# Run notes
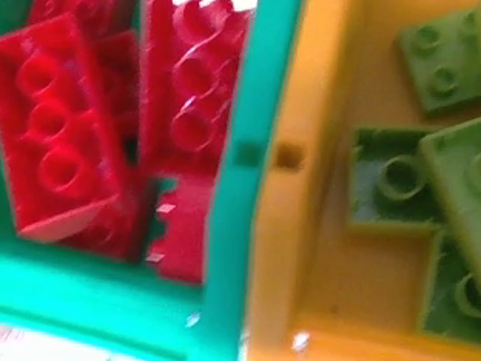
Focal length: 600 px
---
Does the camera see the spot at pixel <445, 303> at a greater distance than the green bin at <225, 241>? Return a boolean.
true

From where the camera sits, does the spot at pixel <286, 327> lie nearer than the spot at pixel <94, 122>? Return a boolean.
true

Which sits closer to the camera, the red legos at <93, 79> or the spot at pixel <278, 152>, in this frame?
The spot at pixel <278, 152> is closer to the camera.

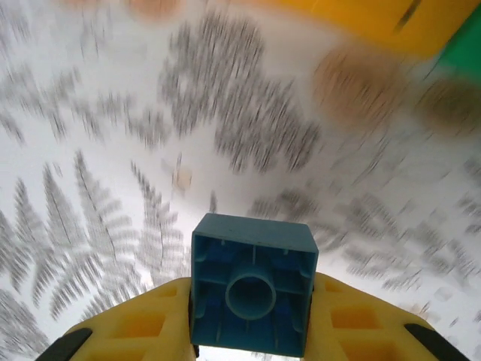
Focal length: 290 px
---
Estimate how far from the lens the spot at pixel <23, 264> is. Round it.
Looks like 16 cm.

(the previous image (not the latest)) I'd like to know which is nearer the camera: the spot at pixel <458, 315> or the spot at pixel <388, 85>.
It looks like the spot at pixel <458, 315> is nearer.

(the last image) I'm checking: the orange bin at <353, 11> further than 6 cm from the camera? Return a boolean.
true

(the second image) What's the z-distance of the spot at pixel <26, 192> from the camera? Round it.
The camera is 15 cm from the spot at pixel <26, 192>.

